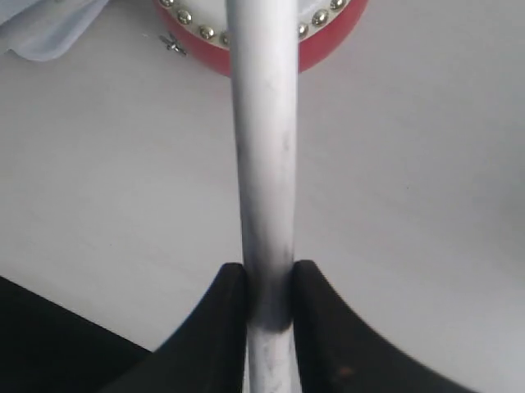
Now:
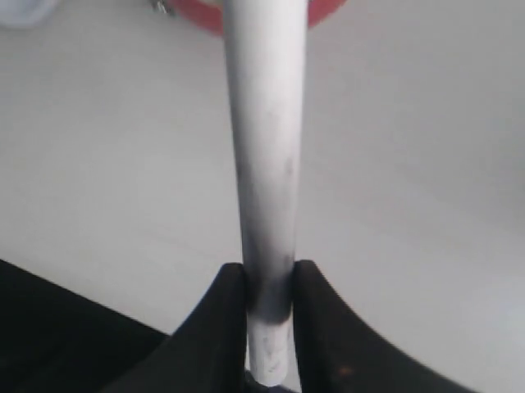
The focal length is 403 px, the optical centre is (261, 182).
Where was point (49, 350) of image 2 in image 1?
[47, 370]
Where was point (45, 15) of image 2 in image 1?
[66, 52]
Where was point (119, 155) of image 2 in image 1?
[127, 181]
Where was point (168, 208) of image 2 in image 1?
[171, 232]
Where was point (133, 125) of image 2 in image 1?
[142, 153]
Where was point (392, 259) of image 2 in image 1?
[383, 286]
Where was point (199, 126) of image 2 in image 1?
[204, 156]
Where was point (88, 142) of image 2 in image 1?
[99, 168]
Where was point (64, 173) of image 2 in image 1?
[74, 196]
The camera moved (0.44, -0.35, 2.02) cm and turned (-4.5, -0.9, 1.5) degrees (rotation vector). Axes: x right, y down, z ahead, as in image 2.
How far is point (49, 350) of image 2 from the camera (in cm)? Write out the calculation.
In image 1: (47, 370)
Lens distortion: small
Corrected for the turn = (47, 370) rotated by (4.5, 0.9, -1.5) degrees = (66, 337)
Parallax in x = 66 - 49 = 17 px
Pixels from centre = 66 - 261 = -195 px
Depth = (focal length * move right - pixels from centre * move ahead) / parallax = (403 * 0.44 - (-195) * 2.02) / 17 = (177.32 - (-393.9)) / 17 = 571.22 / 17 = 33.6 cm
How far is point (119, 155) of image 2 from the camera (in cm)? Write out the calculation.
In image 1: (127, 181)
Lens distortion: small
Corrected for the turn = (127, 181) rotated by (4.5, 0.9, -1.5) degrees = (133, 153)
Parallax in x = 133 - 119 = 14 px
Pixels from centre = 133 - 261 = -128 px
Depth = (focal length * move right - pixels from centre * move ahead) / parallax = (403 * 0.44 - (-128) * 2.02) / 14 = (177.32 - (-258.56)) / 14 = 435.88 / 14 = 31.1 cm
